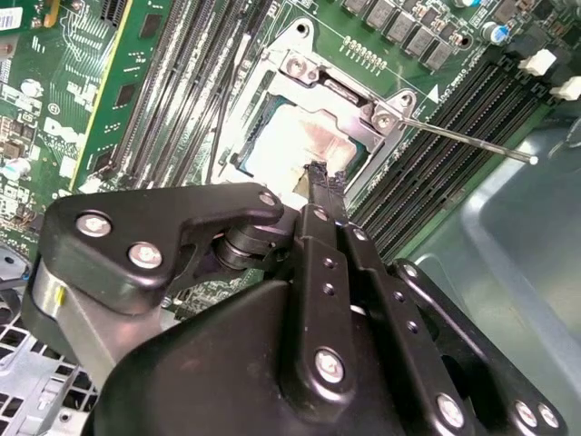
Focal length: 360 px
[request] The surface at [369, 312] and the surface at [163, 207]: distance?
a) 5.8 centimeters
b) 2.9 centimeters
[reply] a) 5.8 centimeters
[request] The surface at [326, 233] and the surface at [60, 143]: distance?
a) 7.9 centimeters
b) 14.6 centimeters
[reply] b) 14.6 centimeters
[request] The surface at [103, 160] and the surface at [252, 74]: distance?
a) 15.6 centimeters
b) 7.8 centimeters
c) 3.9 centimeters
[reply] b) 7.8 centimeters
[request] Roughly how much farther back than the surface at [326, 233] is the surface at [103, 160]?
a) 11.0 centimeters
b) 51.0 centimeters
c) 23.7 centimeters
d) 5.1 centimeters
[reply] d) 5.1 centimeters
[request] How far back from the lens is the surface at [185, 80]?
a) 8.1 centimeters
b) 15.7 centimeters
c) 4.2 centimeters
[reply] b) 15.7 centimeters
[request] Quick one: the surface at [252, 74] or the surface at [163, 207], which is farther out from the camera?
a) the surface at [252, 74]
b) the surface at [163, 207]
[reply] a) the surface at [252, 74]
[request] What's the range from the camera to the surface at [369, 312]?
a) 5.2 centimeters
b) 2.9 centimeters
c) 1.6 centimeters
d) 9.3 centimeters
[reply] d) 9.3 centimeters
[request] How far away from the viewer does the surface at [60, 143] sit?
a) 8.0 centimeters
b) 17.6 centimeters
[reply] b) 17.6 centimeters
